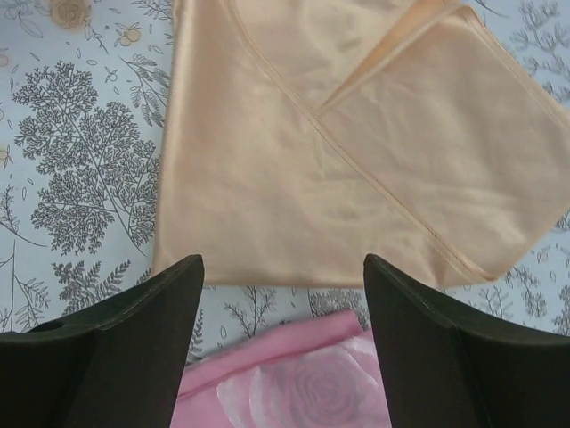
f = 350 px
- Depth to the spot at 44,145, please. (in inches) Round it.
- around 10 in
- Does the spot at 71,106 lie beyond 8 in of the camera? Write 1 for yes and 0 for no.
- 1
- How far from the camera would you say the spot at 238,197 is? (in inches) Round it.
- around 10 in
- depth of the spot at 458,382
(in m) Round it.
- around 0.07 m
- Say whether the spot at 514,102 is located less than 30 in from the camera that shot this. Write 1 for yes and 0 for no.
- 1
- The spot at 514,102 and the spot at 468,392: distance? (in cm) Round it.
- around 29 cm
